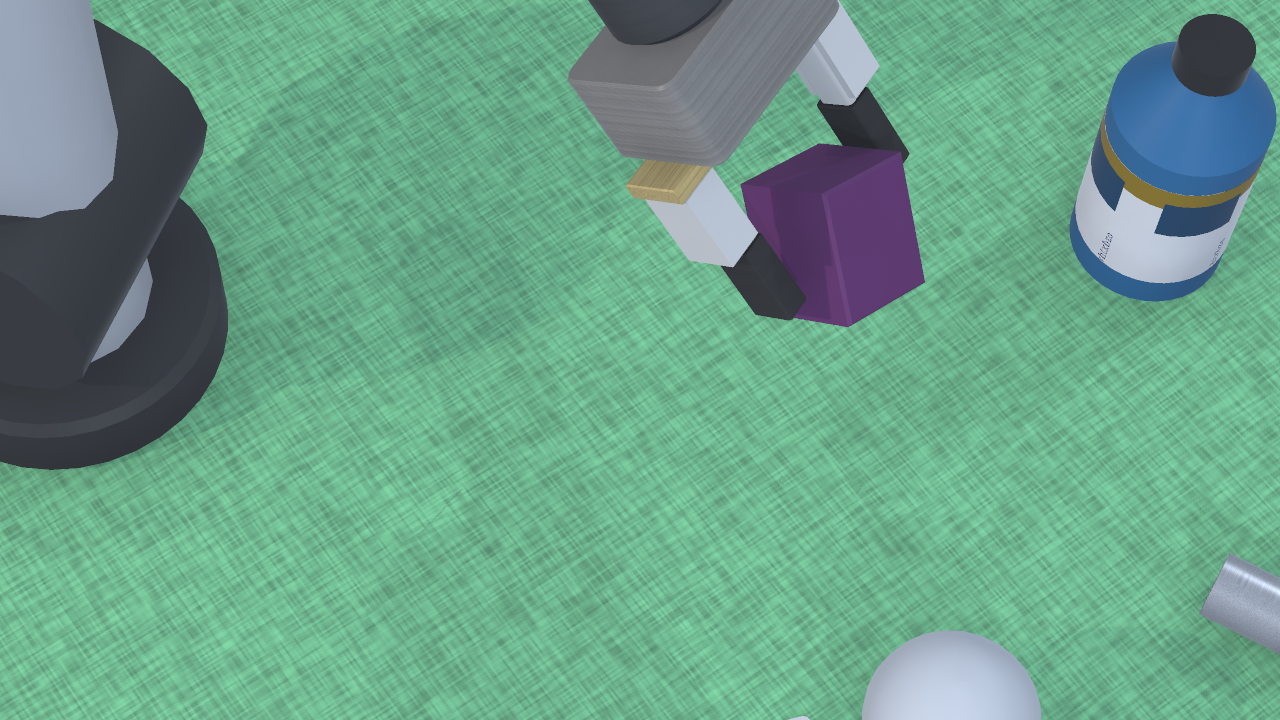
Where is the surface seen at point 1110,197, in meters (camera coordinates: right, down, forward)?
(0.192, -0.066, 1.064)

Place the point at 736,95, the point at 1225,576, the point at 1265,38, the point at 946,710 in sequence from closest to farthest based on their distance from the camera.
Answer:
the point at 736,95, the point at 946,710, the point at 1225,576, the point at 1265,38

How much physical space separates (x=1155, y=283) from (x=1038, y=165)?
0.081 m

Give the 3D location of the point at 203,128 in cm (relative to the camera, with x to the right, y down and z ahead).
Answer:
(-16.9, -8.9, 100.8)

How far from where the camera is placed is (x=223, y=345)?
107.2 centimetres

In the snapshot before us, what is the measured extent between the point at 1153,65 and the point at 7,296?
1.474 ft

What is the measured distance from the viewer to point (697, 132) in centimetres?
74.8

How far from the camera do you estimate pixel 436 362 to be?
108.0 centimetres

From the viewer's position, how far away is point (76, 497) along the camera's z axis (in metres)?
1.044

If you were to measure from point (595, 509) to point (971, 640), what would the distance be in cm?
17.0

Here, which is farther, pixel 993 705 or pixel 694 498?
pixel 694 498

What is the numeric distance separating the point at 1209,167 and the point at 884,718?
25.5 centimetres

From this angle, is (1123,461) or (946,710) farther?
(1123,461)

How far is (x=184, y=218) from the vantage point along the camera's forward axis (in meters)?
1.070

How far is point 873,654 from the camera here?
1.022 meters

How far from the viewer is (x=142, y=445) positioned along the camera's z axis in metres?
1.051

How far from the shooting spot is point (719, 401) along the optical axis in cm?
107.6

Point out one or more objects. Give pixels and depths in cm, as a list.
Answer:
- block [839, 229]: 79.7 cm
